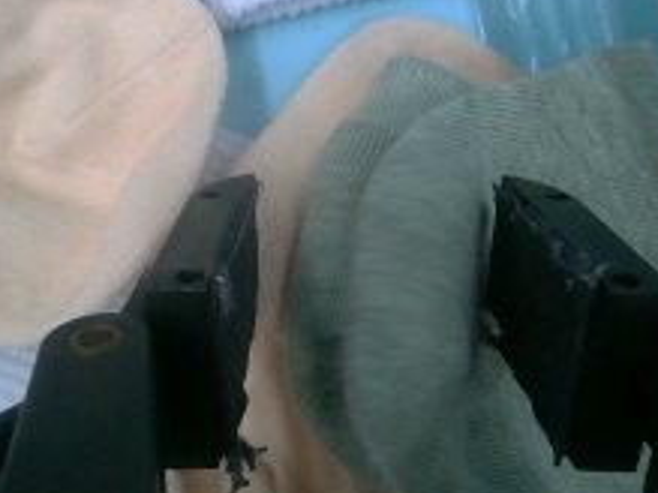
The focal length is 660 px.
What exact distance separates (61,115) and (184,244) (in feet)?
0.173

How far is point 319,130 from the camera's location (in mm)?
123

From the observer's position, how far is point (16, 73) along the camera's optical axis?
112 mm

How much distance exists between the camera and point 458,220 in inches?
3.44

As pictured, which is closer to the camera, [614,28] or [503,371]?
[503,371]

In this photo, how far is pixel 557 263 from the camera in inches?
2.96

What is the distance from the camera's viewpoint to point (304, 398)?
0.318 feet

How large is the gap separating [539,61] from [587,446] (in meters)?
0.084

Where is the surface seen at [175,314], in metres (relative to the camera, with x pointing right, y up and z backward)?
(-0.017, -0.007, -0.071)

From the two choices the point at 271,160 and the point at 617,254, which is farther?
the point at 271,160

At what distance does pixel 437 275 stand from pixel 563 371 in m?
0.019

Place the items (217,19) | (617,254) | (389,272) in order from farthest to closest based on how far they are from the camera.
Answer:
1. (217,19)
2. (389,272)
3. (617,254)

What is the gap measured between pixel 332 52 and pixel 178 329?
7.6 cm

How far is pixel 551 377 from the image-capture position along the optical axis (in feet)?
0.253

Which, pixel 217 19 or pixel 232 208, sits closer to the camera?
pixel 232 208

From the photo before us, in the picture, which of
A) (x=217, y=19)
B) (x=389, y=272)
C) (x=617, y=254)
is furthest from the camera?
(x=217, y=19)

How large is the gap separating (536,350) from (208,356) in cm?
3.9

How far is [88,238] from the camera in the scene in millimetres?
114

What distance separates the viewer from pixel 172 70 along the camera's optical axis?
113 mm

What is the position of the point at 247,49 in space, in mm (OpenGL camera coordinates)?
(-16, 39, -127)

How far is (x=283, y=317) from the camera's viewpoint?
0.101m

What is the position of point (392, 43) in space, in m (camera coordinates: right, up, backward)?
(0.012, 0.040, -0.127)

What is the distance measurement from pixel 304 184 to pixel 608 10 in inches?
2.86
